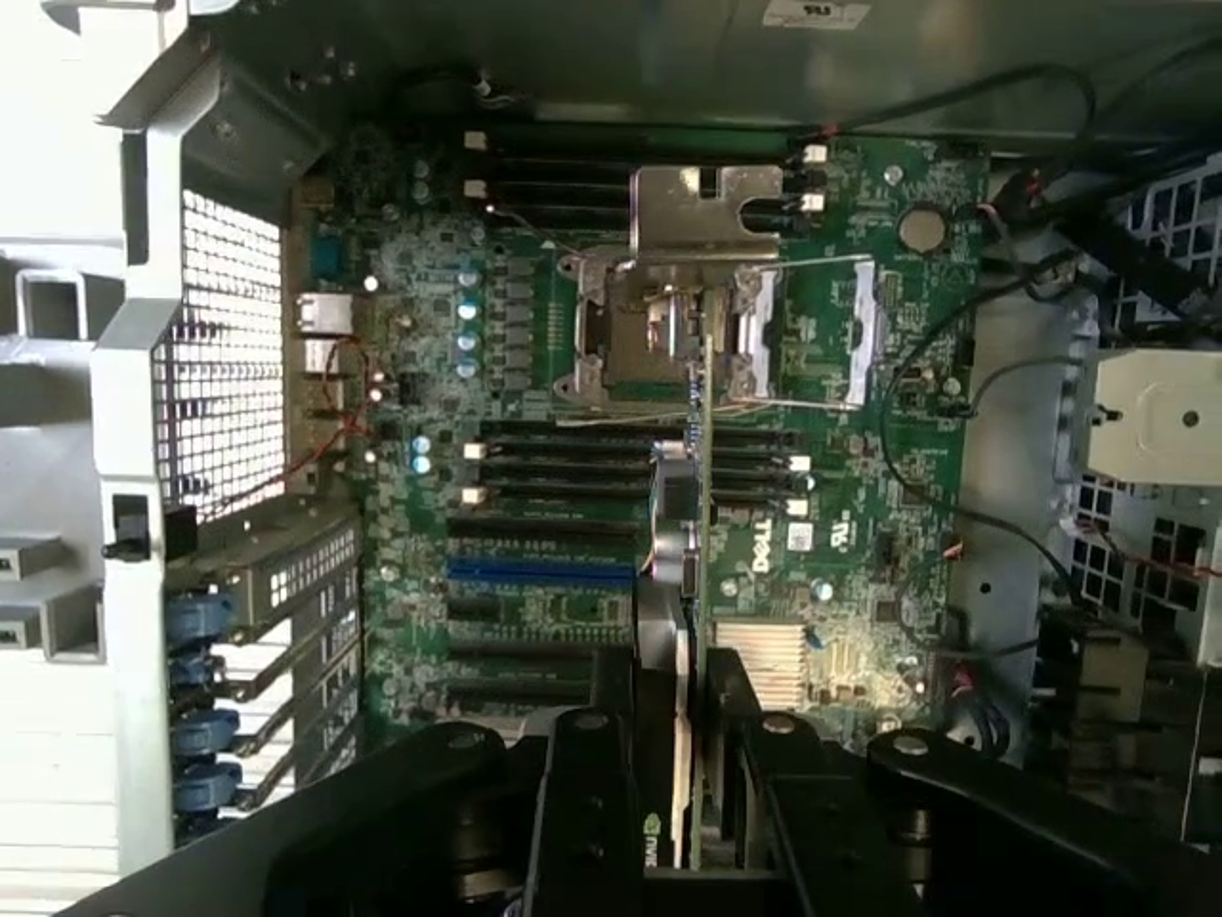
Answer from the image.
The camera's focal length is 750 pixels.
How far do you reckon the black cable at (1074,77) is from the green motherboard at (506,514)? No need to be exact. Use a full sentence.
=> The estimated distance from the green motherboard at (506,514) to the black cable at (1074,77) is 0.28 metres.
